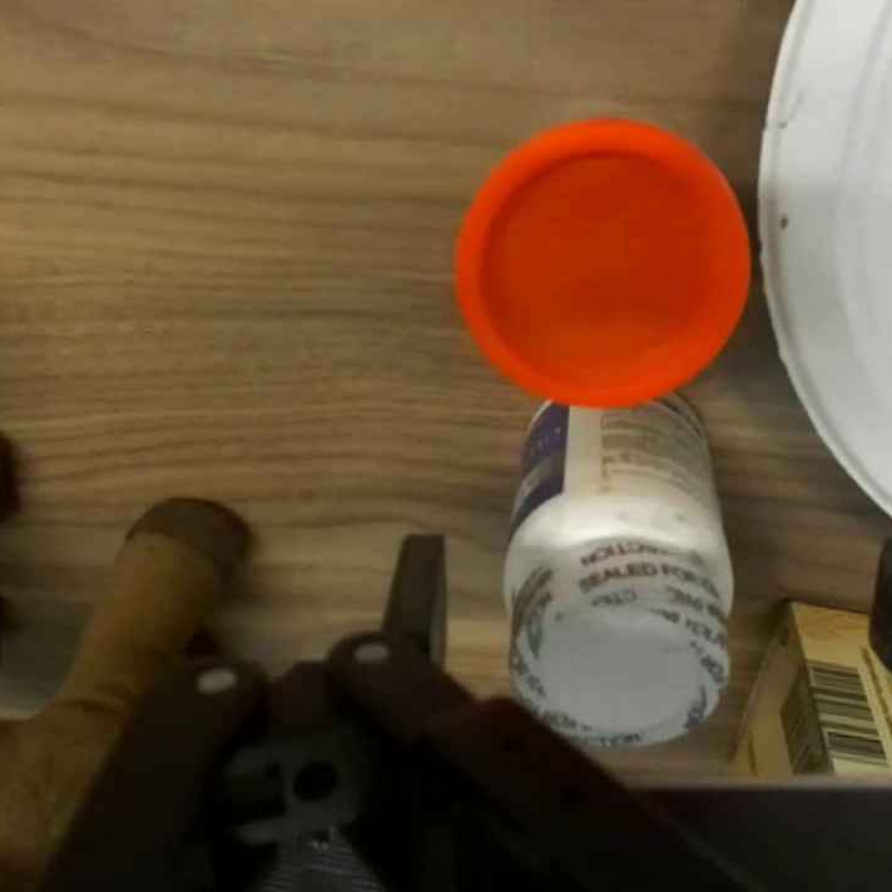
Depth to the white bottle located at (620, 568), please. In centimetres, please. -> 15.5cm
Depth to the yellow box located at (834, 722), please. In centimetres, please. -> 21.1cm
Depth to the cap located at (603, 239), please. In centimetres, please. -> 15.6cm
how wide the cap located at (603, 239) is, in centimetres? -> 5.0cm
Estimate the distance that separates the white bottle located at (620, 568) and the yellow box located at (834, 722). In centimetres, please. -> 9.1cm
